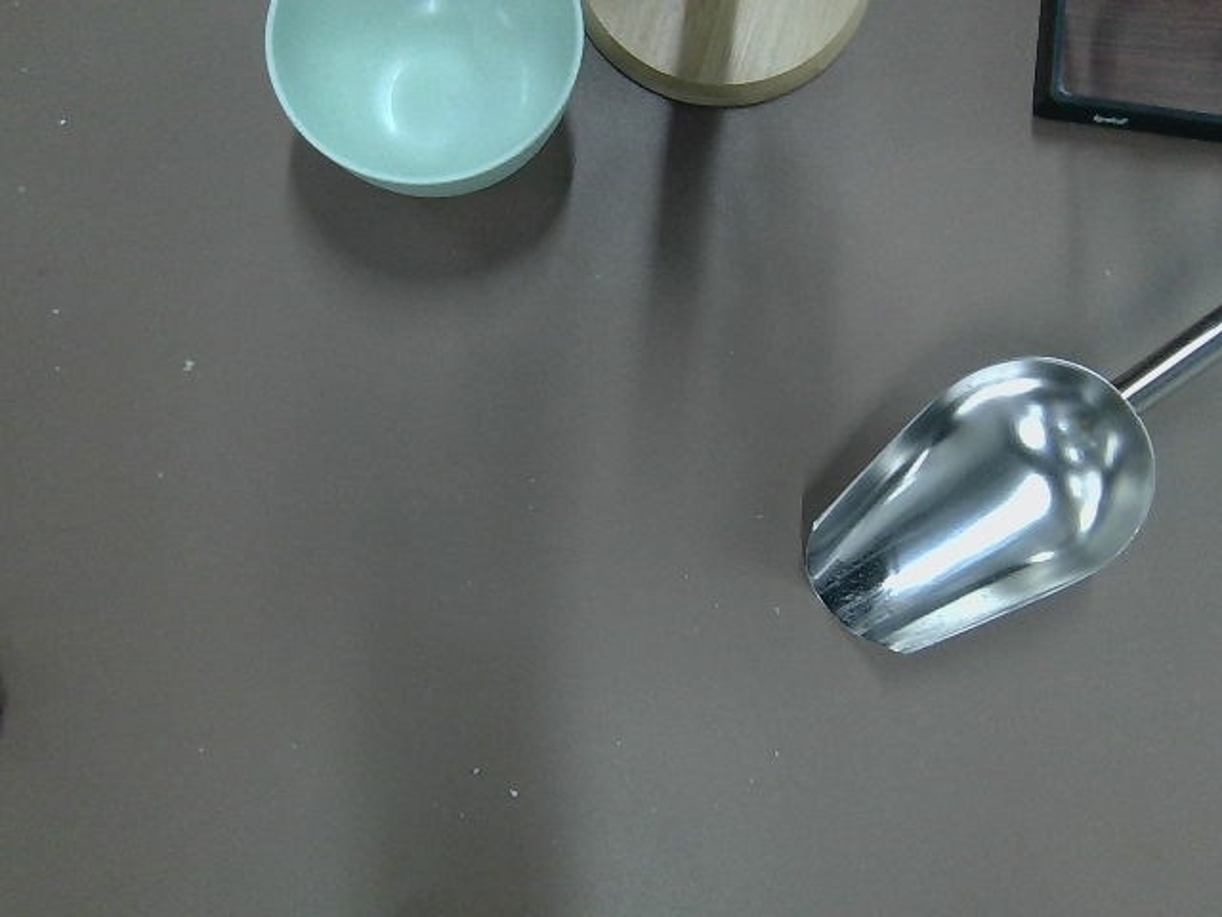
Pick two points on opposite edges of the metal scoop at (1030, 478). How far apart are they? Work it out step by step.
True size: about 9.7 cm
Endpoints: (982, 369), (1076, 580)
Size in pixels = sqrt((1076 - 982)^2 + (580 - 369)^2) = 231 px
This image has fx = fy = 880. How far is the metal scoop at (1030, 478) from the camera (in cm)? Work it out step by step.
Depth = focal length * true size / size in pixels = 880 * 9.7 / 231 = 37.0 cm
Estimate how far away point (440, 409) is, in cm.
41.1
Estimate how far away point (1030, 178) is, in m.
0.425
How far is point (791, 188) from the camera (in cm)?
42.4
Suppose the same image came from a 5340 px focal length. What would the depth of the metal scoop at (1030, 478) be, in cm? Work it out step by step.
Depth = focal length * true size / size in pixels = 5340 * 9.7 / 231 = 224.2 cm
